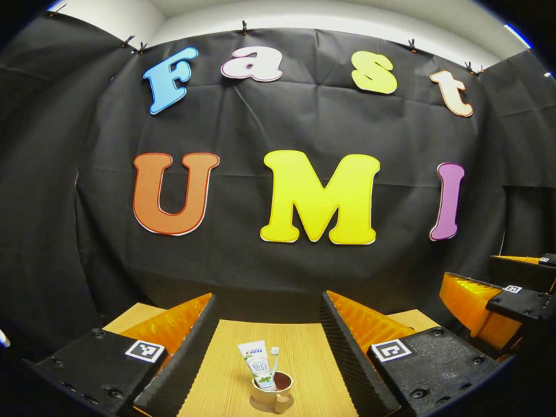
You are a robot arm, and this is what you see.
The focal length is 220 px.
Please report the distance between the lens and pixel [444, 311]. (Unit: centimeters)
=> approximately 62.1 cm
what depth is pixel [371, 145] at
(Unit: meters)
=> approximately 0.582 m
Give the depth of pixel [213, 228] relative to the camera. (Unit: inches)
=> approximately 22.7 in
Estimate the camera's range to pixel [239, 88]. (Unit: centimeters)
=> approximately 59.5 cm
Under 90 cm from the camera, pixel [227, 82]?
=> yes
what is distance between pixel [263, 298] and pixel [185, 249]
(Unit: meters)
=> approximately 0.274 m
